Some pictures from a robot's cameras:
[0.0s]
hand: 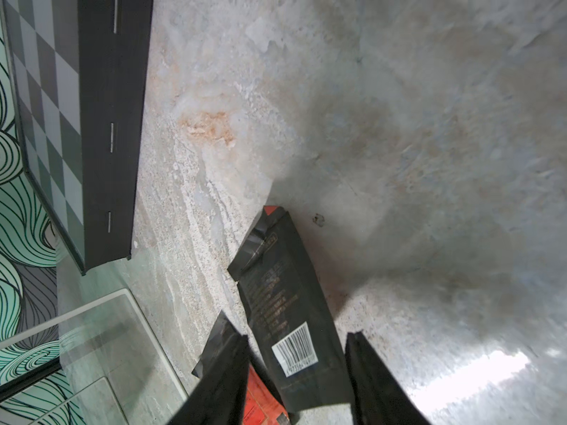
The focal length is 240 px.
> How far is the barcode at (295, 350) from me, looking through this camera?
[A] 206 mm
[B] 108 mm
[B] 108 mm
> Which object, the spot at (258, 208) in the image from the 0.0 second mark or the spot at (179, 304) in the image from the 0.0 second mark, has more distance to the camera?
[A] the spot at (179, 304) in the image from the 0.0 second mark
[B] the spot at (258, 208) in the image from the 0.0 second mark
[A] the spot at (179, 304) in the image from the 0.0 second mark
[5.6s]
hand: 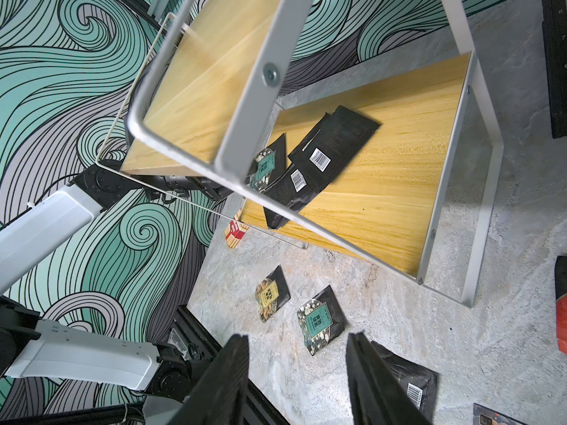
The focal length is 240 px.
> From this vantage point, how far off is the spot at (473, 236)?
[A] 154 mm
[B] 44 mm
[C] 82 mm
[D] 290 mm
[D] 290 mm
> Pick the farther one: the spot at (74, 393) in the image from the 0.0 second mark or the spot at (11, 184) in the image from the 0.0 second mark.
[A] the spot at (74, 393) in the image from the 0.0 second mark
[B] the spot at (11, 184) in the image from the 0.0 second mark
[A] the spot at (74, 393) in the image from the 0.0 second mark
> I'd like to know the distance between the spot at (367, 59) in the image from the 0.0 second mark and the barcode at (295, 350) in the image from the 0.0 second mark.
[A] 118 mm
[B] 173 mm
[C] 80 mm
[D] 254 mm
[A] 118 mm
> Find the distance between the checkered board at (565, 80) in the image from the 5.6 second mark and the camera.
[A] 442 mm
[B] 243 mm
[B] 243 mm
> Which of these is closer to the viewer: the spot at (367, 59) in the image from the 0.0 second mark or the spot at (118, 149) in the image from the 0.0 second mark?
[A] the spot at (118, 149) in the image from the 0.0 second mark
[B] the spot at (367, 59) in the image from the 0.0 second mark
[B] the spot at (367, 59) in the image from the 0.0 second mark
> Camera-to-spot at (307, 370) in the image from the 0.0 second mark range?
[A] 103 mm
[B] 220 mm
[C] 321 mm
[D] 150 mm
[A] 103 mm
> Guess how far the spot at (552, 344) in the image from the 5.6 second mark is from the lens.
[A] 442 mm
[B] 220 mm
[B] 220 mm
